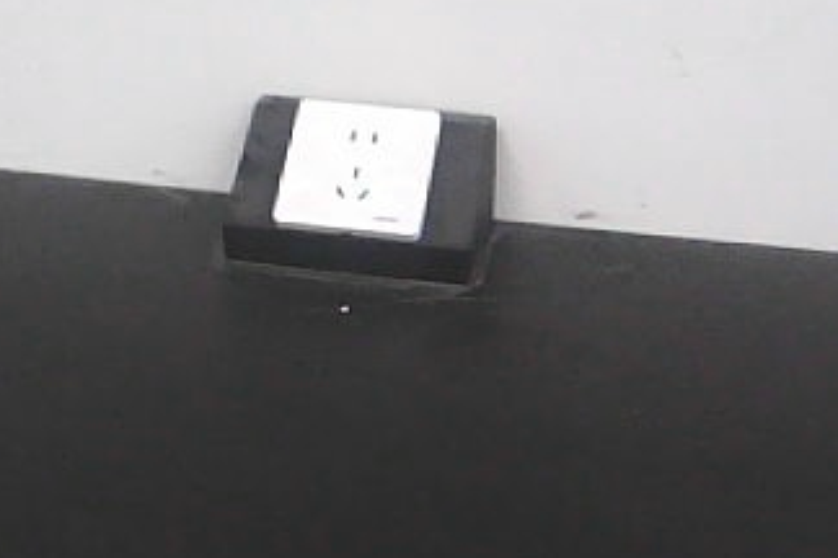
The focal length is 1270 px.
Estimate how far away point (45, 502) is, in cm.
53.6
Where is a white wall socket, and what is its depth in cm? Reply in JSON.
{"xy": [360, 158], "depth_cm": 72.6}
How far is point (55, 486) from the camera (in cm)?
54.6
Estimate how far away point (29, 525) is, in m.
0.524
